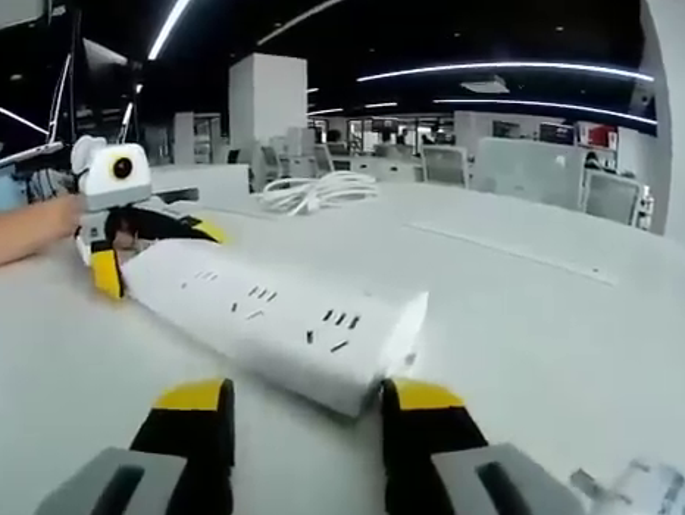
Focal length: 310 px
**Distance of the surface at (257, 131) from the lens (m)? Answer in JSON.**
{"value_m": 4.029}

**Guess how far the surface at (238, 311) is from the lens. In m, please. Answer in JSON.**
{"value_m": 0.156}

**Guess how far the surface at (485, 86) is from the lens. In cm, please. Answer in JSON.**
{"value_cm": 407.0}

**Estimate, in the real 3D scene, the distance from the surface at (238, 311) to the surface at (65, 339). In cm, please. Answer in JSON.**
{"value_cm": 13.2}

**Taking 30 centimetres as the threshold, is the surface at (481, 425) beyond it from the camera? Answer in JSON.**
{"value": false}

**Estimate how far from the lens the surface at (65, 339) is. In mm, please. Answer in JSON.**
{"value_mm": 140}

